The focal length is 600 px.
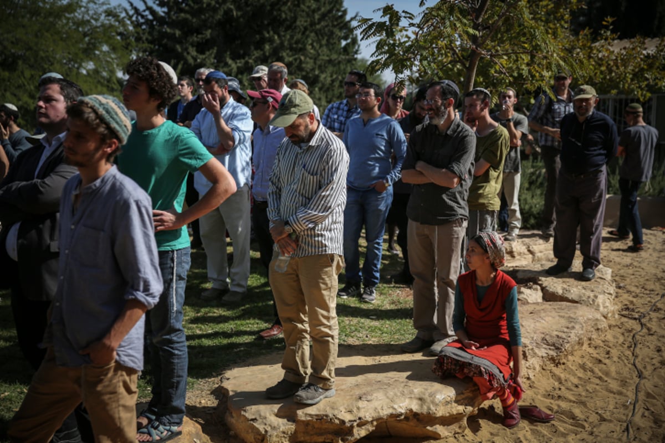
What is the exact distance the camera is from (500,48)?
718 cm

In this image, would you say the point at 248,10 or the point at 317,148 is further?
the point at 248,10

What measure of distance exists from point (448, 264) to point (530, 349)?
1.12 meters

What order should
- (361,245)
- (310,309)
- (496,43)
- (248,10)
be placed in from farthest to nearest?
(248,10), (361,245), (496,43), (310,309)

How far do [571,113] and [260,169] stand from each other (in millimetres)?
3945

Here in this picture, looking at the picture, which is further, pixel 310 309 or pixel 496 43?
pixel 496 43

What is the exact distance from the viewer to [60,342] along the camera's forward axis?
2549 mm

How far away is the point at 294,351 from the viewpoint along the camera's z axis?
13.0 feet

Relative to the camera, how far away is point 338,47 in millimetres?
31562

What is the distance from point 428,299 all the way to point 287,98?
2310 mm

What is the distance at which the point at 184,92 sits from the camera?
8523mm

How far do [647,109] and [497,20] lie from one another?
11.0 metres

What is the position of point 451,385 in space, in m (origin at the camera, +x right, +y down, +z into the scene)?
(0.86, 1.19, 4.34)

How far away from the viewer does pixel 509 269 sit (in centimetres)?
796

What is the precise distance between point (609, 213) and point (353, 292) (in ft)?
21.7

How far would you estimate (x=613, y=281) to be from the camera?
7434 mm

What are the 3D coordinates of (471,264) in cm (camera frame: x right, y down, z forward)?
(103, 32, 442)

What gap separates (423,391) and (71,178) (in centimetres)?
273

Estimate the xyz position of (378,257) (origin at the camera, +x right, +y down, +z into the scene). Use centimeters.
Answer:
(52, 41, 678)

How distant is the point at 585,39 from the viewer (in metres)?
12.9

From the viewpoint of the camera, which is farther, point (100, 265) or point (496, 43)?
point (496, 43)

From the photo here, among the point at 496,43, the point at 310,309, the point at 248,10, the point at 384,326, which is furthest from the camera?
the point at 248,10

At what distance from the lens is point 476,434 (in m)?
4.38
